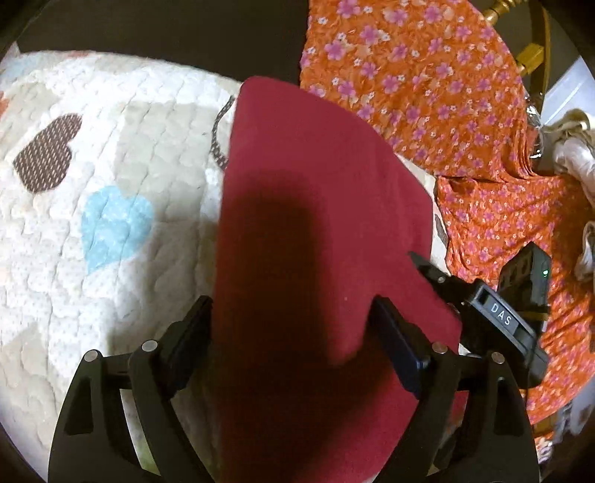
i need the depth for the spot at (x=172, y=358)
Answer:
0.063m.
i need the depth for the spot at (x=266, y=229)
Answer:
0.103m.
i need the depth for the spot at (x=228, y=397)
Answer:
0.080m.
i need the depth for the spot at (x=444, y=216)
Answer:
0.422m.
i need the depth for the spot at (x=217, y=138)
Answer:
0.172m.
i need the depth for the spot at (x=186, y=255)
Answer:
0.122m.
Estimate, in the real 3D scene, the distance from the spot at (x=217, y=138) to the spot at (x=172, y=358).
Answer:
0.170m.
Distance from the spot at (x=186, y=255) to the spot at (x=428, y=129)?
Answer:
0.482m.
